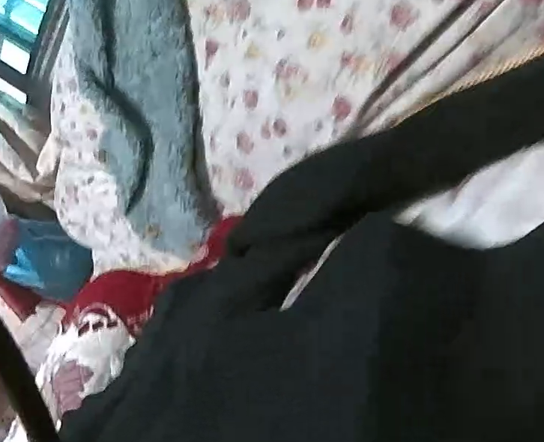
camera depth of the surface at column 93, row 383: 28 inches.
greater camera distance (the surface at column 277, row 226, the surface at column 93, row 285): The surface at column 93, row 285.
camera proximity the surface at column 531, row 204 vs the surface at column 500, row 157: The surface at column 531, row 204.
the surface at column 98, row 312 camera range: 32 inches.
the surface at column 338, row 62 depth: 18 inches.
